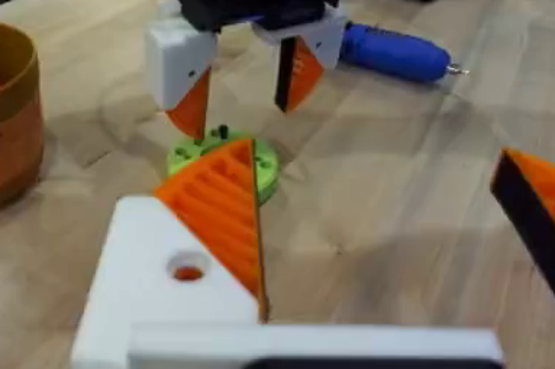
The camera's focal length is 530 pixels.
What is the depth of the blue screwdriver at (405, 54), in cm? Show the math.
Real size ≈ 4.4 cm
Edges: (399, 77), (410, 37)
Size in pixels = √((410 − 399)² + (77 − 37)²) = 41 px
Distance = focal length × real size ÷ size in pixels = 530 × 4.4 ÷ 41 = 56.9 cm
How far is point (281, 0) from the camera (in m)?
0.346
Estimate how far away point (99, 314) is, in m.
0.119
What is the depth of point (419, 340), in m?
0.102
